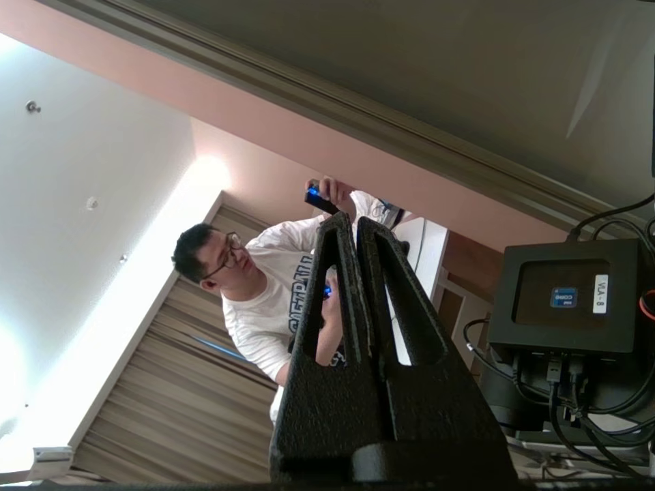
the spot at pixel 479,161 depth value: 1.010 metres
range to the spot at pixel 429,158: 1.010 metres
measured distance the spot at pixel 479,161 to the spot at pixel 589,328: 0.684 metres
camera range to the spot at pixel 148,22: 0.999 metres
greater camera distance (the spot at pixel 568,424, the spot at pixel 155,39): the spot at pixel 155,39
estimated 3D distance, the spot at pixel 429,158 to the spot at pixel 568,424: 0.684 metres
